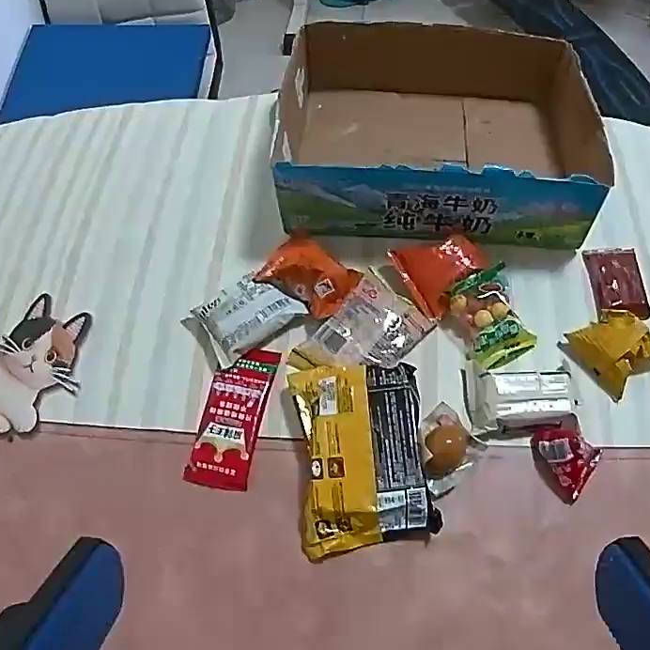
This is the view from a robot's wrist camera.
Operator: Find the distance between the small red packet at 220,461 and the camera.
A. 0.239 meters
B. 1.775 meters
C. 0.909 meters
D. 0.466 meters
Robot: D
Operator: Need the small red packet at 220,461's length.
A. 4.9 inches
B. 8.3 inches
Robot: A
